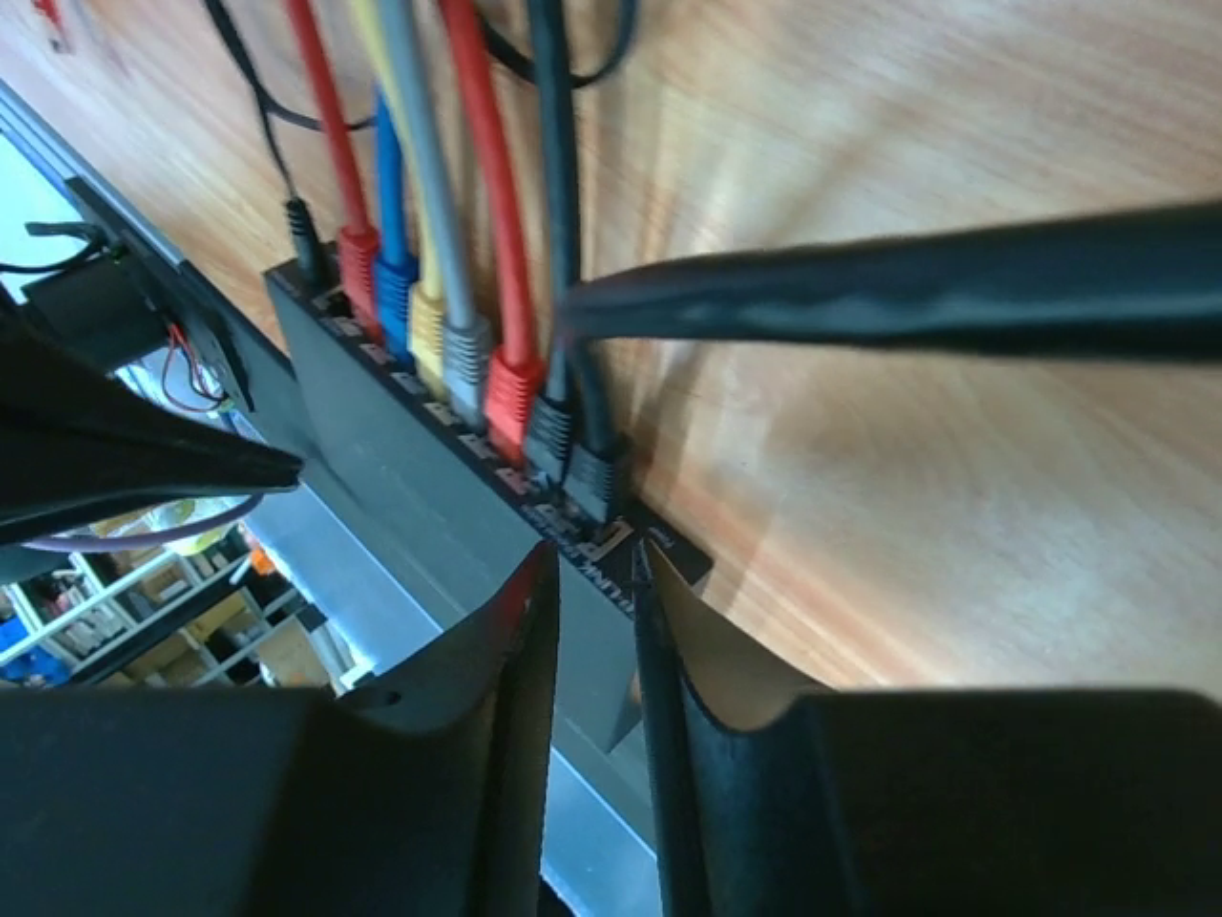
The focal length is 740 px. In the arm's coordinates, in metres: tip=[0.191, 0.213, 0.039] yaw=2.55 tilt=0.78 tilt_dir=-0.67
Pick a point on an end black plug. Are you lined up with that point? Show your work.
End black plug: pixel (596, 478)
Where the gripper would land, going straight down: (691, 479)
Offset right in the picture ≈ -0.013 m
Offset up in the picture ≈ 0.003 m
Picture right, in the arm's axes = (cos(yaw), sin(yaw)) = (cos(2.55), sin(2.55)) = (-0.830, 0.558)
Picture up, in the arm's axes = (-sin(yaw), cos(yaw)) = (-0.558, -0.830)
Move = offset right · picture right + offset up · picture up = -0.013 · (-0.830, 0.558) + 0.003 · (-0.558, -0.830) = (0.009, -0.010) m
Goal = tip + move = (0.191, 0.213) + (0.009, -0.010) = (0.200, 0.203) m
Length of the move = √(0.009² + (-0.010)²) = 0.013 m
Lined up (within 0.02 m)? 0.013 < 0.02, so yes
